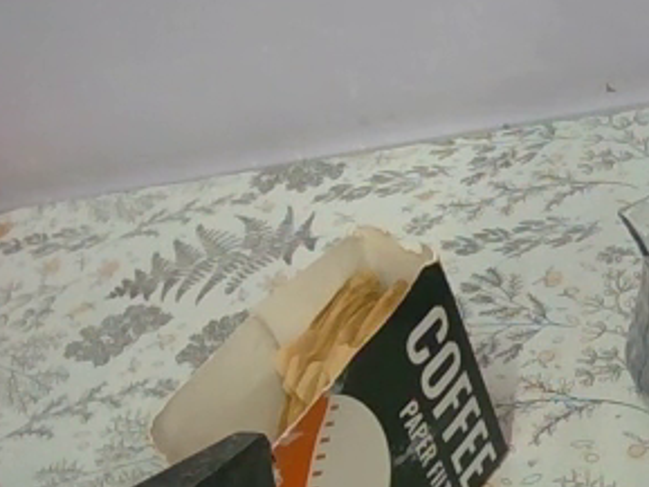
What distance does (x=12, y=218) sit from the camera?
89.5 centimetres

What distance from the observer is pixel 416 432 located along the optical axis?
422mm

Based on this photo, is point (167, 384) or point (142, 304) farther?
point (142, 304)

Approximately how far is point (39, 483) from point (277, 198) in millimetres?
273

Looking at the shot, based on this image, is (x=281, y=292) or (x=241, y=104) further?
(x=241, y=104)

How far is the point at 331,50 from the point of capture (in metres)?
0.763

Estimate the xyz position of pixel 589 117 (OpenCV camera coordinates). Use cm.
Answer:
(19.6, -9.5, 71.0)

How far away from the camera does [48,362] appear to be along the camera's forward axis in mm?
699

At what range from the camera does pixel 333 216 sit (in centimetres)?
72.1

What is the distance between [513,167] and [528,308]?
0.156 metres

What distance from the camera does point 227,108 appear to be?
2.680 feet

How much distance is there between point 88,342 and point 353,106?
265mm

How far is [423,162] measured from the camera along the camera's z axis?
74.0 centimetres

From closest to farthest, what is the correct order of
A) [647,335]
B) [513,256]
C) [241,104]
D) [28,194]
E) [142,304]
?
1. [647,335]
2. [513,256]
3. [142,304]
4. [241,104]
5. [28,194]

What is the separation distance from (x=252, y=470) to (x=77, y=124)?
0.754m

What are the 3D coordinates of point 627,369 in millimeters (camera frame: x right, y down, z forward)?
(155, 64, 481)

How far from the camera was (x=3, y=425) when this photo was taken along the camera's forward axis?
66.1cm

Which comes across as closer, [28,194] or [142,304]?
[142,304]

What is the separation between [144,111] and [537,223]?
0.358m

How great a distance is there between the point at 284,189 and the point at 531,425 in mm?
342

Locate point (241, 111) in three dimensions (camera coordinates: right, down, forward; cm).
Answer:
(-6.0, -10.3, 81.6)

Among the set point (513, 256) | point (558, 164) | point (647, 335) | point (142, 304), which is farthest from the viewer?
point (142, 304)

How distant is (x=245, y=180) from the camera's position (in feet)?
2.662
